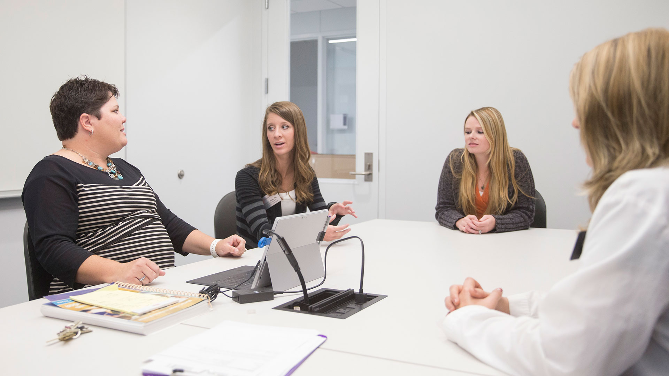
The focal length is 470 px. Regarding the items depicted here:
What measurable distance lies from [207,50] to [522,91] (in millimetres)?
2444

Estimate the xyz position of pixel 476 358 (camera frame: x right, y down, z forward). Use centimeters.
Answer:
(26, 32, 87)

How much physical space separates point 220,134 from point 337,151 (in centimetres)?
100

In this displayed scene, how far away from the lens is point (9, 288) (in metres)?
2.45

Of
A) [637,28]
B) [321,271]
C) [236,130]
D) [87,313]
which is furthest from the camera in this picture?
[236,130]

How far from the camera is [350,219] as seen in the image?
13.3 ft

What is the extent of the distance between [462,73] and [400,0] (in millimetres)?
784

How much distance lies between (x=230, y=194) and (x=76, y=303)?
1465 mm

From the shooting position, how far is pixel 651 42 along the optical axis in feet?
2.34

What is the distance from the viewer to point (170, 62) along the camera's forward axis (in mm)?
3393

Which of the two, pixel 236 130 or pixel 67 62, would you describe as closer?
pixel 67 62

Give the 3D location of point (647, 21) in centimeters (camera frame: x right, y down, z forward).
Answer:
(206, -110, 310)

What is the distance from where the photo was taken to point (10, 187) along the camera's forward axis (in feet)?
7.89

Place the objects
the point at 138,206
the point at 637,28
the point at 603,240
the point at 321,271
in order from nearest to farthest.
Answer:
the point at 603,240 < the point at 321,271 < the point at 138,206 < the point at 637,28

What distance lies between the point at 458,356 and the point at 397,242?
1184 mm

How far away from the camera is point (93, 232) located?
1.65 m

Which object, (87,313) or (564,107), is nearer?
(87,313)

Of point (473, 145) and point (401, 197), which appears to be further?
point (401, 197)

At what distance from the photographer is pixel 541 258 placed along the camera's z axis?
1.74 m

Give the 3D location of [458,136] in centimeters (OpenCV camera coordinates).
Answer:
(95, -40, 359)

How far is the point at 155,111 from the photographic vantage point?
10.7ft

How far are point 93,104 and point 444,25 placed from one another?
2710 mm

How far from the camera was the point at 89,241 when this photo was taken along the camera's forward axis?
1636 mm
